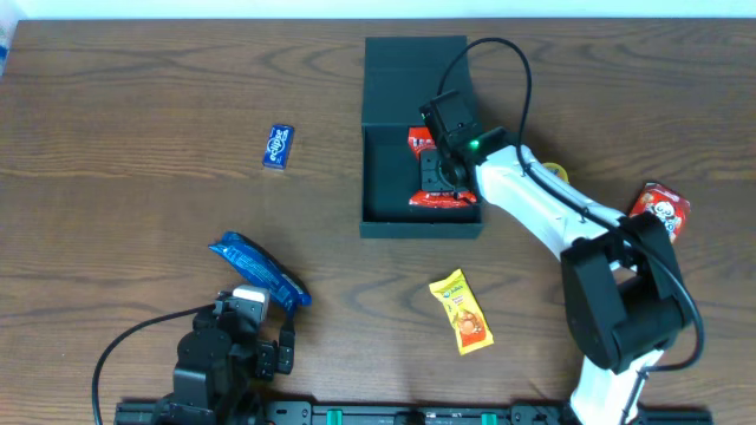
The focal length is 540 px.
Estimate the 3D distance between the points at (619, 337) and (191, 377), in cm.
41.7
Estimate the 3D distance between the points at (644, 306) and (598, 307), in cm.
5.3
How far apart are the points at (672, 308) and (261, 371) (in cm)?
49.5
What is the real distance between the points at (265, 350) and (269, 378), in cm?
5.1
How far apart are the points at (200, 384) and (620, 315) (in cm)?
41.5
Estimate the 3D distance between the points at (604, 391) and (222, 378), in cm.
41.2
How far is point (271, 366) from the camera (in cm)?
70.8
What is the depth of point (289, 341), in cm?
71.8
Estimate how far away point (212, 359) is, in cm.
57.4
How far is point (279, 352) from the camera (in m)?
0.72
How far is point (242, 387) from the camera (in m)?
0.67
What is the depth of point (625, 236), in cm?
48.8
